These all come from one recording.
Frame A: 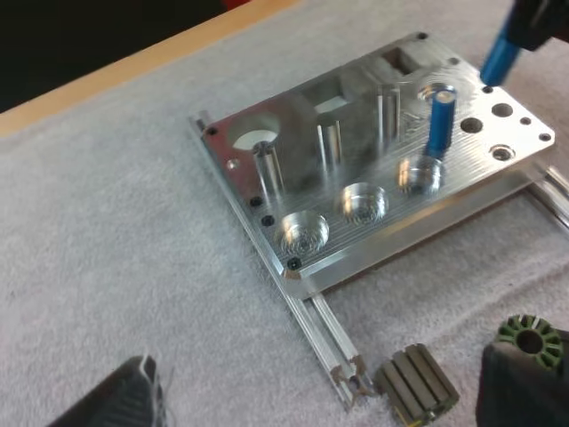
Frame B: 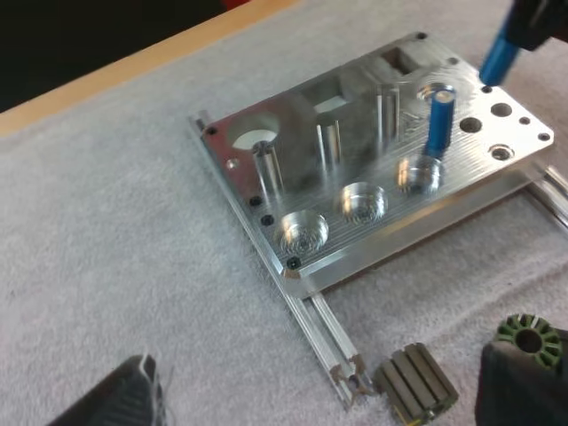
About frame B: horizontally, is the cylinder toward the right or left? right
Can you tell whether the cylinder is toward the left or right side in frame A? right
